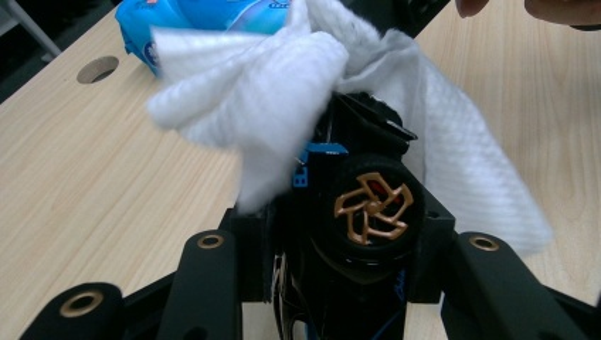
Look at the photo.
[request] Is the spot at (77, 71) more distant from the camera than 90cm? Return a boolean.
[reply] false
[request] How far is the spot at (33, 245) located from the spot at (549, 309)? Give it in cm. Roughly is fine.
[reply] 30cm
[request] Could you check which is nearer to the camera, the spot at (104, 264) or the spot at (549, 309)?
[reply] the spot at (549, 309)
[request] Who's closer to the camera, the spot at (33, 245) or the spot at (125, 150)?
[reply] the spot at (33, 245)
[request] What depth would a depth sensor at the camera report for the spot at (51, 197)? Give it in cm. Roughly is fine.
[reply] 25cm
